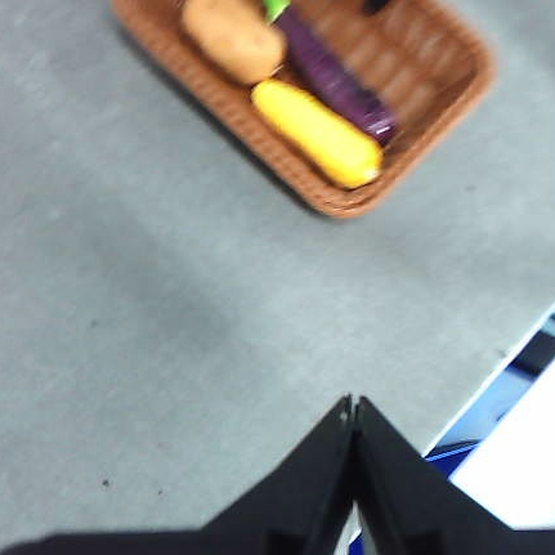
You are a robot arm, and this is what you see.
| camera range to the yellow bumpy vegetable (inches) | 19.2 |
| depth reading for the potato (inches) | 20.1 |
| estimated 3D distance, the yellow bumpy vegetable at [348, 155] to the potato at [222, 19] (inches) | 6.5 |
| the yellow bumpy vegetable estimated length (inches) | 5.4 |
